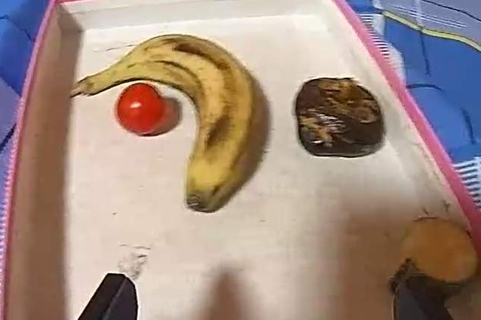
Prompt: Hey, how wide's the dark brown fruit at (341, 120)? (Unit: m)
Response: 0.043 m.

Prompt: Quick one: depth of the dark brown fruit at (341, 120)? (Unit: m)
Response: 0.220 m.

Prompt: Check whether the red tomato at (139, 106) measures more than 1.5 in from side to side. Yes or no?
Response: No.

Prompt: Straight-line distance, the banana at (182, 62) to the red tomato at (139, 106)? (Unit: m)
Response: 0.037 m.

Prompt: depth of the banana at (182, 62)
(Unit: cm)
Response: 23.8 cm.

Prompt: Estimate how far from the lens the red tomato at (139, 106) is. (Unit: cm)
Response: 21.7 cm.

